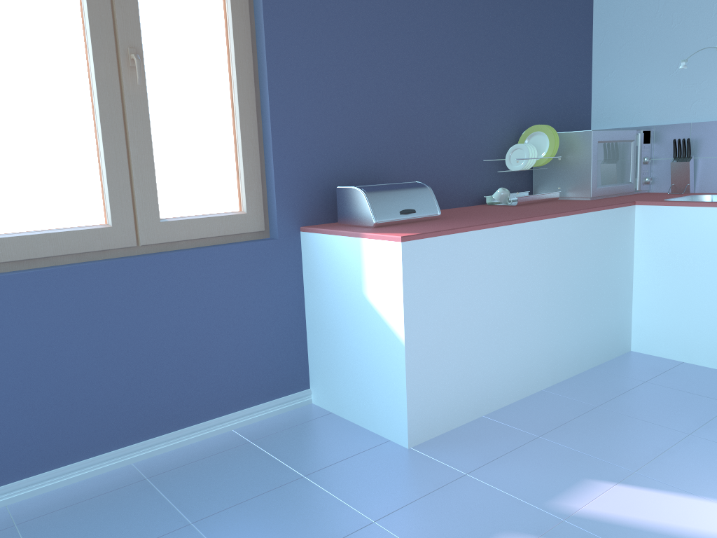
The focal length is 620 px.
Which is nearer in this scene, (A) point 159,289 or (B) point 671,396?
(A) point 159,289

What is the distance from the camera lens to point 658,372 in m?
2.81

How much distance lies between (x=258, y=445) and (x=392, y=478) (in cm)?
55

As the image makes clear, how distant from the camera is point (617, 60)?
3574 millimetres

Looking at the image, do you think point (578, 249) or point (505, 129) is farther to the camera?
point (505, 129)

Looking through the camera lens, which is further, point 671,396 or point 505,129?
point 505,129

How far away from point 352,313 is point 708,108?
229 cm

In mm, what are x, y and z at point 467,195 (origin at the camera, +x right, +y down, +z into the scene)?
(548, -372, 3124)

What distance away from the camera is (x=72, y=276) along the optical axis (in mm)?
1987

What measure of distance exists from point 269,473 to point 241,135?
1.23 metres

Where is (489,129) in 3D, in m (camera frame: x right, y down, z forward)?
(0.67, -0.71, 3.18)

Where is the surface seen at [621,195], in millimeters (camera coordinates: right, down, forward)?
(1417, -398, 3347)

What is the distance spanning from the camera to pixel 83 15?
6.50ft

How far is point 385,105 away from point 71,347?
160cm

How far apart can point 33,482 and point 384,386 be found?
3.88 ft

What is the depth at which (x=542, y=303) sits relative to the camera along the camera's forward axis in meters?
2.60

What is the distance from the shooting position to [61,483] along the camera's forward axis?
2.02 m

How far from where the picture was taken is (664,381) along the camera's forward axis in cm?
270

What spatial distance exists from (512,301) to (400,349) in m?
0.59

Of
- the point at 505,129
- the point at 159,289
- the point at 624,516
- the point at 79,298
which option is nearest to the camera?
the point at 624,516

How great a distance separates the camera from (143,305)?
214 cm

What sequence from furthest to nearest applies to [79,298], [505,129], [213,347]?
[505,129] > [213,347] > [79,298]

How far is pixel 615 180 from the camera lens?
3297mm
